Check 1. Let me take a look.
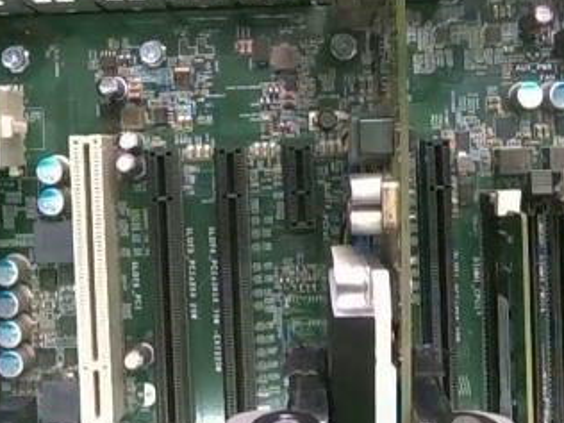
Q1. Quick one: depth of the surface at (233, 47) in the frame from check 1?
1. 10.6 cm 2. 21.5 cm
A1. 2

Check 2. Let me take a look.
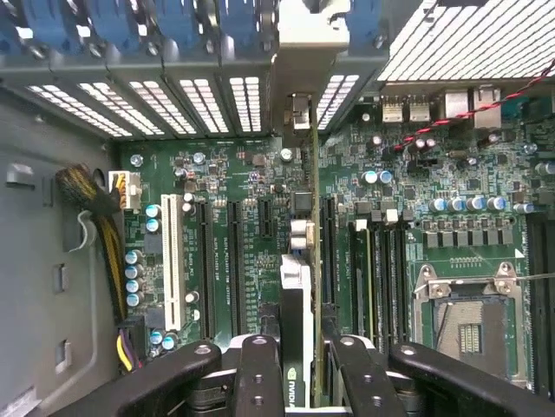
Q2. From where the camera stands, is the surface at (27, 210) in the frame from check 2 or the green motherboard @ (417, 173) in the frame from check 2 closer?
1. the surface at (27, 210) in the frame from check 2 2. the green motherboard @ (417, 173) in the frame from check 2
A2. 1

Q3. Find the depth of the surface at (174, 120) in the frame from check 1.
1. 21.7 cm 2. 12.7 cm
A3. 1

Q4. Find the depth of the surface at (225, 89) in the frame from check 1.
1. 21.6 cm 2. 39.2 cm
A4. 1

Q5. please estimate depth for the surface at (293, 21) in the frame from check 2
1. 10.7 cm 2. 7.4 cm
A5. 1

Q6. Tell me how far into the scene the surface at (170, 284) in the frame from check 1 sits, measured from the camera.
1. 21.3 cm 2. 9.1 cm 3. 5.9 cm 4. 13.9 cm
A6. 1

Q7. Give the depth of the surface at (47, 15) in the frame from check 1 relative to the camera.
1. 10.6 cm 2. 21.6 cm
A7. 2

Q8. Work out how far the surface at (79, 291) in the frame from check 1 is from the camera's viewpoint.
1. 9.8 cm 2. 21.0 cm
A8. 2

